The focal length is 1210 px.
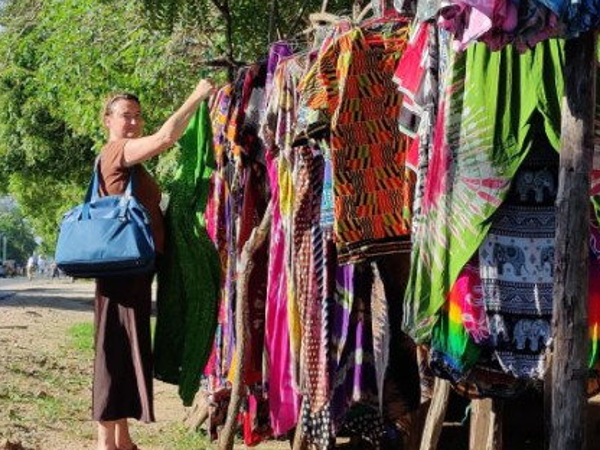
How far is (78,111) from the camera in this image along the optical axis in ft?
52.3

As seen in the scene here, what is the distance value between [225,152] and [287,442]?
7.42 feet

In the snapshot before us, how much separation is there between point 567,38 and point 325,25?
3.20 m

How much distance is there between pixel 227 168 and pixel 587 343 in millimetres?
4304

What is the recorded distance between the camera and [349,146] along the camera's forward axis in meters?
5.44

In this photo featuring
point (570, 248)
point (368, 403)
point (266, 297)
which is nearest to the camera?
point (570, 248)

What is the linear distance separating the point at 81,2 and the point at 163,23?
3.38 meters

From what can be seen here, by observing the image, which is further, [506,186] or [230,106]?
[230,106]

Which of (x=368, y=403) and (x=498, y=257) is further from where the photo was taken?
(x=368, y=403)

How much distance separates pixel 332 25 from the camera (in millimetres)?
6110

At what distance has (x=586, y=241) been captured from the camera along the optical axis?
3.37 m

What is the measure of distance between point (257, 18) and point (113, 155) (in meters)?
4.21

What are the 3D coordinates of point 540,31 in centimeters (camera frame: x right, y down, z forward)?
(64, -52, 320)

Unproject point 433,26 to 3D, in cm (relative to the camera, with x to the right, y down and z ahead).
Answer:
(45, -67, 406)

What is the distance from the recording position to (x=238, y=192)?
7.26 meters

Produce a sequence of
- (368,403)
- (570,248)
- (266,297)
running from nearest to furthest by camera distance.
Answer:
(570,248) → (368,403) → (266,297)

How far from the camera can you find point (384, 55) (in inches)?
215

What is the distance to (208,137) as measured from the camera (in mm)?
7268

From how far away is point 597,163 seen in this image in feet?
11.9

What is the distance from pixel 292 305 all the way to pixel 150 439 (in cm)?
292

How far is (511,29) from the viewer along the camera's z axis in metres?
3.18

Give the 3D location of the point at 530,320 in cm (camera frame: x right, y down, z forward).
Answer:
(73, 31, 381)
